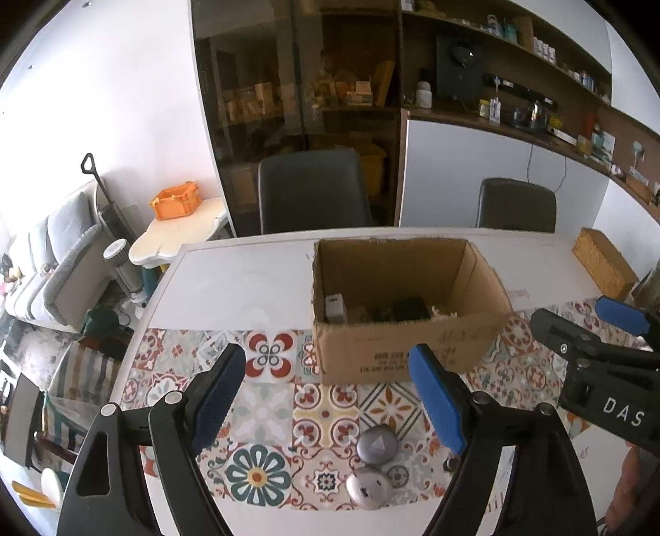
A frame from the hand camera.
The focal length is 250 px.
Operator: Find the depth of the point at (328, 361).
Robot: About 279 millimeters from the camera.
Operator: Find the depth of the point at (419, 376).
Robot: About 100 millimeters from the camera.
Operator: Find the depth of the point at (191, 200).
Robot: About 1290 millimeters from the camera.
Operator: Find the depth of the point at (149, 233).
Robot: About 1215 millimeters from the camera.
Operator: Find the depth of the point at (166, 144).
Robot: About 1183 millimeters from the camera.
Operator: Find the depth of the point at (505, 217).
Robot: About 600 millimeters from the camera.
